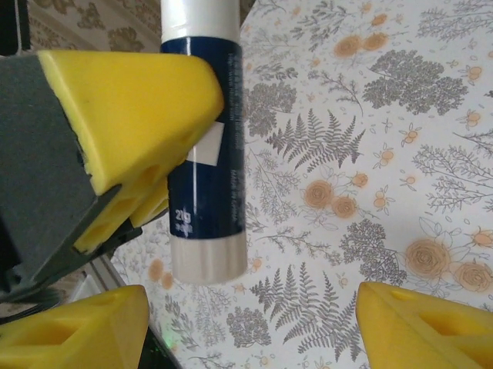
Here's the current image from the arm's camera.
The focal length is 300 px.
delta to the glue stick at [205, 146] (gripper frame):
13 millimetres to the left, 46 millimetres up and 11 millimetres forward
